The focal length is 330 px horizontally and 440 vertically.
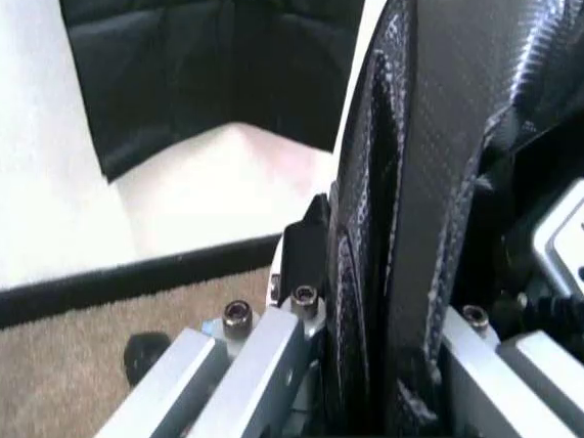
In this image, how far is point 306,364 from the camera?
0.089 m

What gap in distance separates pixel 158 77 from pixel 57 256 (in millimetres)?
244

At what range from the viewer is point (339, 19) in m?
0.359

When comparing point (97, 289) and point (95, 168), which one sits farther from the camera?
point (97, 289)

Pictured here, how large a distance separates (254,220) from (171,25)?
27.0cm

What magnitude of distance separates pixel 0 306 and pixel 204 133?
0.308m

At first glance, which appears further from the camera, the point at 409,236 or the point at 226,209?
the point at 226,209

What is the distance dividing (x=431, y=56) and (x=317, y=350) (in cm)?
6.2

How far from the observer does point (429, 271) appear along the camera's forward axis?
0.071 m

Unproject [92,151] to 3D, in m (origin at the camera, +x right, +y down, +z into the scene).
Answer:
(-0.229, -0.058, 0.385)

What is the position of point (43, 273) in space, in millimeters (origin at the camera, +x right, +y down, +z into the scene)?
(-322, 53, 437)

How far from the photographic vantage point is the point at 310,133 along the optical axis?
43.1 cm

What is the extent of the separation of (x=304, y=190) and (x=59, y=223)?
33.6 cm

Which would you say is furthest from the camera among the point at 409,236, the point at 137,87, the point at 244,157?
the point at 244,157

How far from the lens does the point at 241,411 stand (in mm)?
62

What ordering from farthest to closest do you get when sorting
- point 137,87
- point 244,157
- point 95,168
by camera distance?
1. point 244,157
2. point 95,168
3. point 137,87

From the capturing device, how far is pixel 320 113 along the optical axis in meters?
0.415

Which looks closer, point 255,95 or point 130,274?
point 255,95

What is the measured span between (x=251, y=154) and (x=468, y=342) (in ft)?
1.378

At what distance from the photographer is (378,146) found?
79mm

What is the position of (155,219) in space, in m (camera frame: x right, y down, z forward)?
(-0.188, 0.000, 0.464)

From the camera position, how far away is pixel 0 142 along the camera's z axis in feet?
1.128

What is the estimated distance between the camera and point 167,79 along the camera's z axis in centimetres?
33.6
